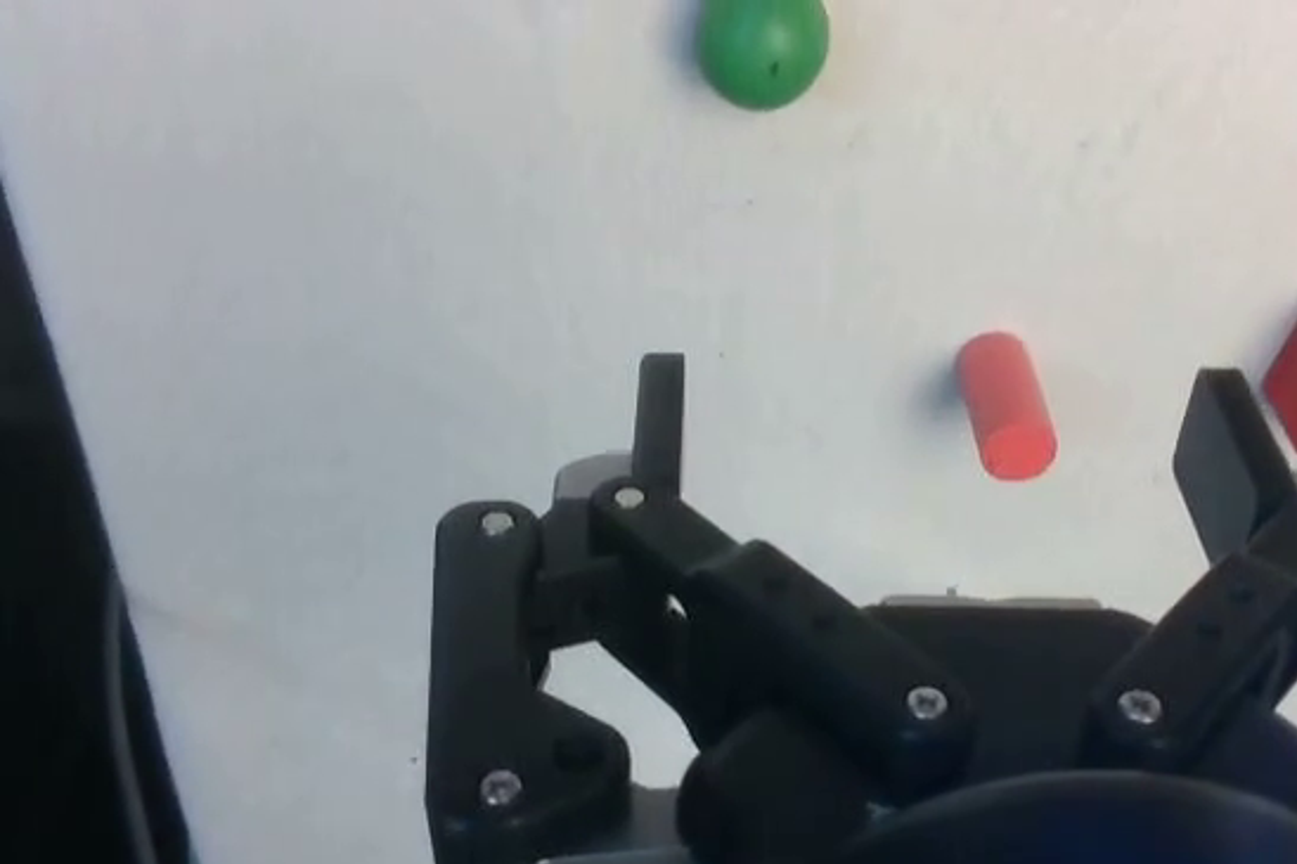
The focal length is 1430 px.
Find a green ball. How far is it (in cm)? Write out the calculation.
Position in the image: (760, 46)
Edge pixels: (699, 54), (827, 54)
Size in pixels = 827 − 699 = 128 px
Real size ≈ 4.1 cm
Depth = focal length × real size ÷ size in pixels = 1430 × 4.1 ÷ 128 = 45.8 cm
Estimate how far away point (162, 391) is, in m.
0.58
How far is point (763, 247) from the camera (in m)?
0.55
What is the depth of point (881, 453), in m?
0.61
